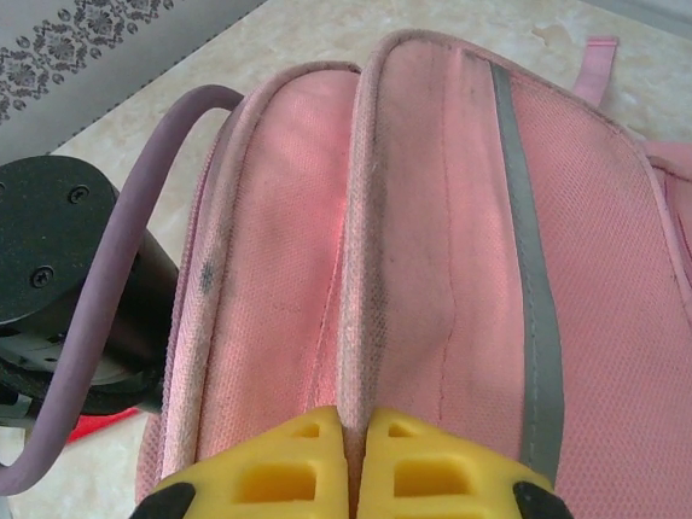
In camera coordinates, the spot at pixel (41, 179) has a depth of 13.8 cm.
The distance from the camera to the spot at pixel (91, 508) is 35.8 cm.
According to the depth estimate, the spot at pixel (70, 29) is 59.3 cm from the camera.
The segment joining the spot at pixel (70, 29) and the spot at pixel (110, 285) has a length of 63.7 cm.
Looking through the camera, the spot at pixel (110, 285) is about 11.5 cm away.
